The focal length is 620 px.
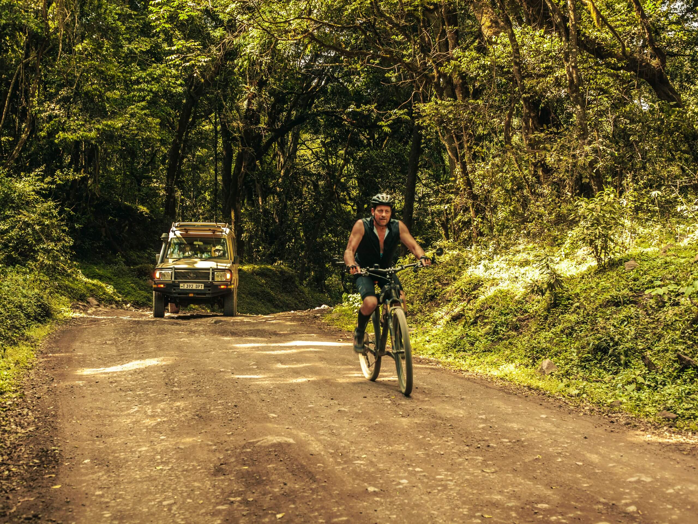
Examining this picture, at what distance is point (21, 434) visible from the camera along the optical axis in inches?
204

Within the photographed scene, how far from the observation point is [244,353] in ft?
30.6

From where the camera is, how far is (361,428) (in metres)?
5.39

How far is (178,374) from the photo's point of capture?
7625mm

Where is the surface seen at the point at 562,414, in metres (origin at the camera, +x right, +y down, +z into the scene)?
(2.17, 1.54, 6.23)

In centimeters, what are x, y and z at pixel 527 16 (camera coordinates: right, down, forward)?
(405, -556, 1395)

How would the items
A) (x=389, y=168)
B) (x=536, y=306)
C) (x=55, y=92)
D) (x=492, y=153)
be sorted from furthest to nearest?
(x=389, y=168) → (x=55, y=92) → (x=492, y=153) → (x=536, y=306)

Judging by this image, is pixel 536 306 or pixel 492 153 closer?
pixel 536 306

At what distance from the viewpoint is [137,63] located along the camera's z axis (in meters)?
24.9

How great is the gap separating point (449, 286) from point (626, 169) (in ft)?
13.8

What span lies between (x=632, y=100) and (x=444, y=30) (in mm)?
5430

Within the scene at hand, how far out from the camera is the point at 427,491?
13.2 ft

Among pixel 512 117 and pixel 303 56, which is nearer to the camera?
pixel 512 117

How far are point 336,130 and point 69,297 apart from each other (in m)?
16.1

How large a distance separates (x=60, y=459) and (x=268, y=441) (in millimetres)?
1554

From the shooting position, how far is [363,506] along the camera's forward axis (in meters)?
3.80

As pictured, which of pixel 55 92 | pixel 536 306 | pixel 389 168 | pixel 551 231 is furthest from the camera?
pixel 389 168

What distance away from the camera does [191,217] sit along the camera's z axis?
37312mm

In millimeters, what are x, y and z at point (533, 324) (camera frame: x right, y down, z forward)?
(2804, 953, 9367)

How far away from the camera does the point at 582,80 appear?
12.6 metres

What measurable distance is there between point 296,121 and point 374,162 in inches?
167

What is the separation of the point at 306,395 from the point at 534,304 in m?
4.82

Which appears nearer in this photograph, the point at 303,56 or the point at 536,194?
the point at 536,194
